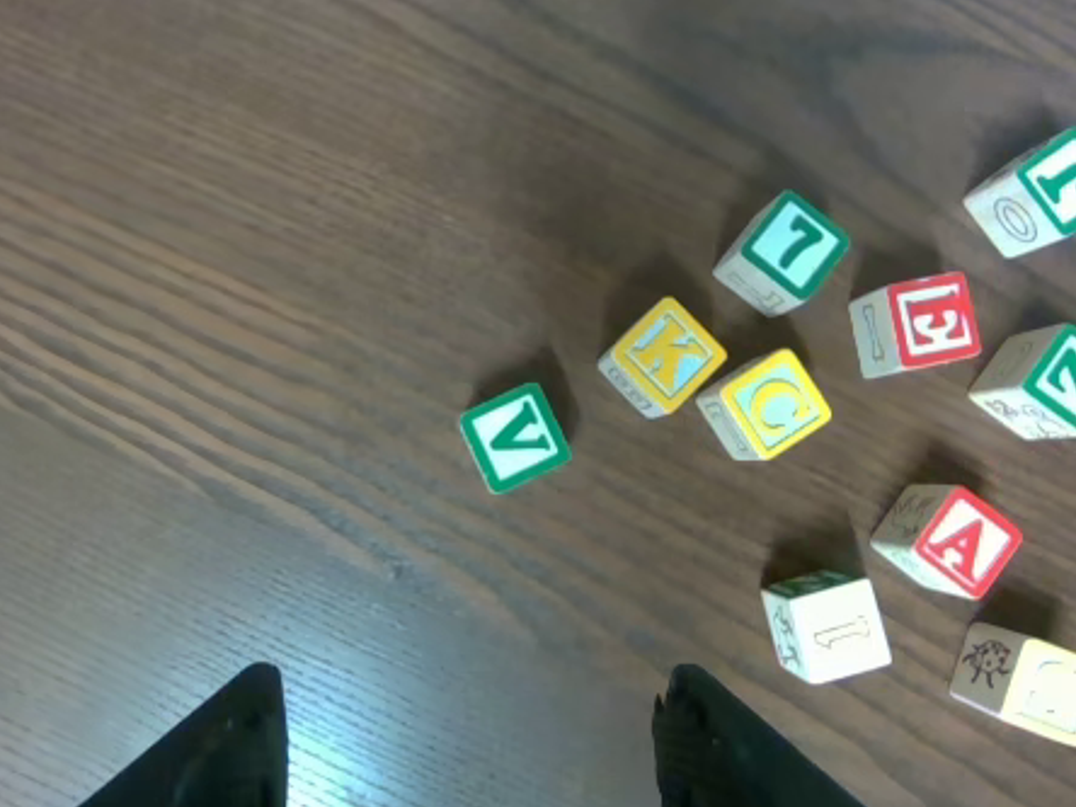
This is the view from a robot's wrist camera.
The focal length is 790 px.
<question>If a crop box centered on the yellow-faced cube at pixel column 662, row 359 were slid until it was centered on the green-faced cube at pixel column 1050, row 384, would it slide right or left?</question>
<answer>right</answer>
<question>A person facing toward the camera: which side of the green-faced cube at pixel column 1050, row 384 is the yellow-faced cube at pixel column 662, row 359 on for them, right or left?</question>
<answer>right</answer>
